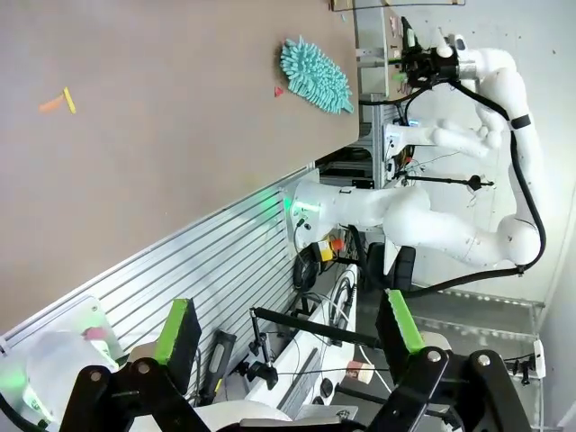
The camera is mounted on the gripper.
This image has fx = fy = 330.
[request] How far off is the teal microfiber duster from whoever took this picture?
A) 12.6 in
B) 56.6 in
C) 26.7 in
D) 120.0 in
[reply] C) 26.7 in
